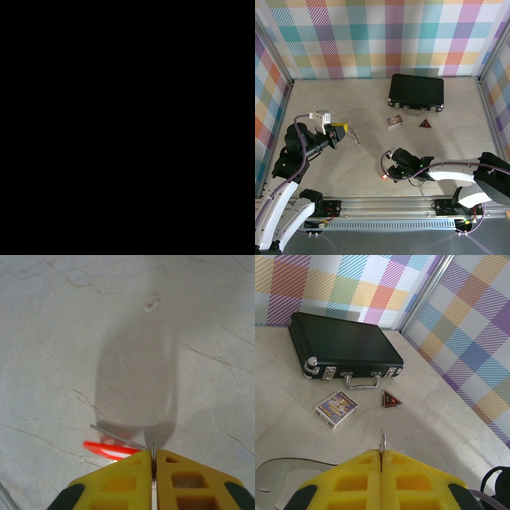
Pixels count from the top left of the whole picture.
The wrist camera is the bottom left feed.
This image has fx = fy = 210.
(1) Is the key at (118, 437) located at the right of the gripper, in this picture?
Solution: No
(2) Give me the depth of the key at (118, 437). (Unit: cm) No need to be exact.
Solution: 13 centimetres
